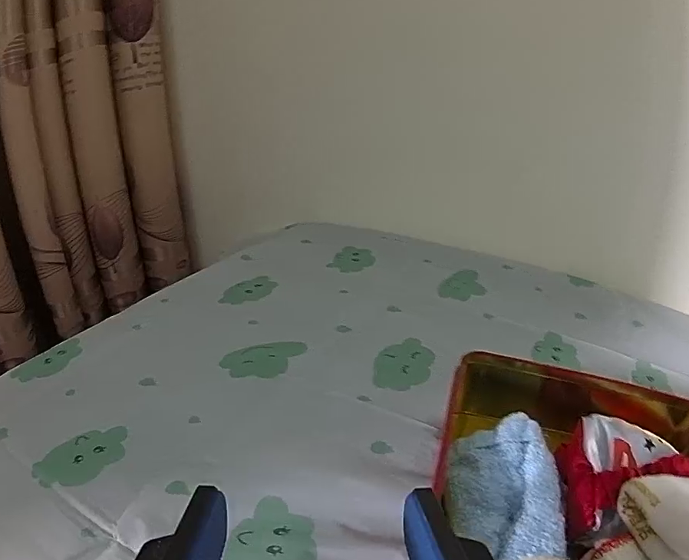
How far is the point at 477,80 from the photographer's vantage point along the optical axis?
0.47 m

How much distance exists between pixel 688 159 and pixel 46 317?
85.6cm

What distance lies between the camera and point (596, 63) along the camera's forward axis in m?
0.40

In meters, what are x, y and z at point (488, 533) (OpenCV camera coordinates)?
(0.064, 0.105, 0.174)

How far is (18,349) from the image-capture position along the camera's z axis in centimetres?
55.8

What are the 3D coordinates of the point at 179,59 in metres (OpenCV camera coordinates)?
(-0.251, -0.365, 0.666)

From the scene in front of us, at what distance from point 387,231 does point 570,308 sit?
25.3 centimetres

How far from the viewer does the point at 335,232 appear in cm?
59.6

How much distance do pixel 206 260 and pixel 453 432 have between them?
0.67 m

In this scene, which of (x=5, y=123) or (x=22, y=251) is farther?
(x=22, y=251)

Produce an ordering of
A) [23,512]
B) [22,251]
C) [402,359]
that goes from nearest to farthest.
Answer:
[23,512] → [402,359] → [22,251]

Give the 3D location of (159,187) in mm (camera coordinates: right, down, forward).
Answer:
(-293, -159, 716)

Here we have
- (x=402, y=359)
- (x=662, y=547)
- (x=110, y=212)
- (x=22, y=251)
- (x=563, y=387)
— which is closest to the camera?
(x=662, y=547)

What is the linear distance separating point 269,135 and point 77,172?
11.56 inches

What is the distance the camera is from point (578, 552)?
17.4 centimetres

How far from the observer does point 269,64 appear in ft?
1.95

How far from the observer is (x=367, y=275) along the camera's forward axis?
1.598ft

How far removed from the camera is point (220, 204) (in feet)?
2.42

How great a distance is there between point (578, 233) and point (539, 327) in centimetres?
14.6

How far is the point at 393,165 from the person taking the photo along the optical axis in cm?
56.7

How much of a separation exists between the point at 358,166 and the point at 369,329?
0.898 ft

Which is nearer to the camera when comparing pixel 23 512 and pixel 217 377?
pixel 23 512

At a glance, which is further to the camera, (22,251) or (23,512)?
(22,251)
